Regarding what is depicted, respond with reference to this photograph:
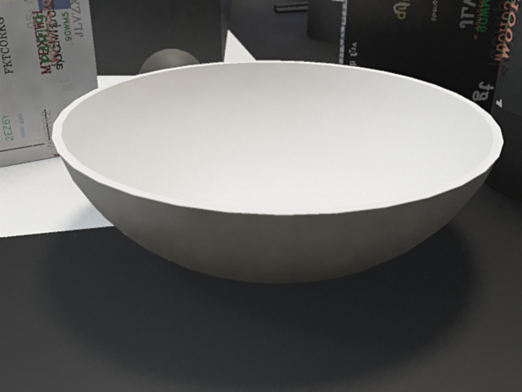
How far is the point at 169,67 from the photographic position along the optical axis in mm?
357

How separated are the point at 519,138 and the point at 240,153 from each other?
0.130m

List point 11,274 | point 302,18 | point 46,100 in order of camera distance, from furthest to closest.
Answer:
1. point 302,18
2. point 46,100
3. point 11,274

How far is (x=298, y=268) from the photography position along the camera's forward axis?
18.2cm

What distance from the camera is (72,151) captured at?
22.2cm

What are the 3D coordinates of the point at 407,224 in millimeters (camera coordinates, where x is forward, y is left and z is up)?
(175, -42, -8)

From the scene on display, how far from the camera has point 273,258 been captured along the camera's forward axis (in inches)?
6.89

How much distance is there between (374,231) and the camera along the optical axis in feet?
0.561

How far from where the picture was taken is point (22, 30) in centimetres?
29.3

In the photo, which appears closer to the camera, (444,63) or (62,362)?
(62,362)

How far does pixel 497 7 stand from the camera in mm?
350

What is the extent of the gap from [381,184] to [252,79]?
0.086 m

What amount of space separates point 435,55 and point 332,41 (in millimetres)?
227

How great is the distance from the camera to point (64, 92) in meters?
0.314

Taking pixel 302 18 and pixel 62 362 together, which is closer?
pixel 62 362

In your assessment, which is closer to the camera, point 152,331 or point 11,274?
point 152,331

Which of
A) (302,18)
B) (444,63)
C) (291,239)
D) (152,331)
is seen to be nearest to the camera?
(291,239)

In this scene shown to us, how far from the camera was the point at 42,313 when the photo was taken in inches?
8.11

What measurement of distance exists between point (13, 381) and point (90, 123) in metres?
0.111

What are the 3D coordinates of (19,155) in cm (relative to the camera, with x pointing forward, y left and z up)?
(31.5, 12.6, 2.1)

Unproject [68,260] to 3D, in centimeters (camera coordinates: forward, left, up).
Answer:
(23.5, 7.5, -2.5)

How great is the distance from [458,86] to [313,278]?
22.8 centimetres

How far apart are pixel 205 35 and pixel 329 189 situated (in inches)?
8.93
